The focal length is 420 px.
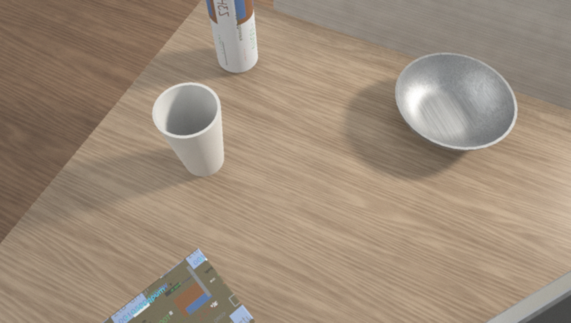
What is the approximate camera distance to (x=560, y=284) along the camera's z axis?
8.87 inches

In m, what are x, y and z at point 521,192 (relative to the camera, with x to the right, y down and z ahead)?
(0.265, 0.034, 0.476)

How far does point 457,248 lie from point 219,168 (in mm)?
274

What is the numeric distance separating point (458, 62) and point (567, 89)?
373 millimetres

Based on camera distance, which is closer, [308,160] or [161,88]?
[308,160]

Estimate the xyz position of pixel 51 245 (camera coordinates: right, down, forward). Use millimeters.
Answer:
(-248, 89, 449)

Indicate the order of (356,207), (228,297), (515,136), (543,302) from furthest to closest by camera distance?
1. (515,136)
2. (356,207)
3. (228,297)
4. (543,302)

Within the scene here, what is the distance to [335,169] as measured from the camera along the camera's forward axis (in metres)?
0.49

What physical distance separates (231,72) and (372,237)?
0.907 feet

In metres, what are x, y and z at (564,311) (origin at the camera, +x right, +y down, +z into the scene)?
(0.160, 0.086, 0.244)

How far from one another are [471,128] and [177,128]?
1.131 feet

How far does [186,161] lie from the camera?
45.2 centimetres

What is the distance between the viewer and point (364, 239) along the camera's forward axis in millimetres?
451

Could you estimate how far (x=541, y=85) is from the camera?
78.0 cm

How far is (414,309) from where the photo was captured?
1.368 feet

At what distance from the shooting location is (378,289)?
426 mm

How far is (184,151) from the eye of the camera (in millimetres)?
423

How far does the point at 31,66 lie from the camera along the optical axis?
1.45 m

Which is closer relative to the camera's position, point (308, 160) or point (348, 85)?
point (308, 160)

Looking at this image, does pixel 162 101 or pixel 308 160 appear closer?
pixel 162 101

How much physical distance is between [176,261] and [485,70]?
42.5 centimetres

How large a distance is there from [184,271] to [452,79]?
421 mm

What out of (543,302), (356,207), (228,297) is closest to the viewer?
(543,302)
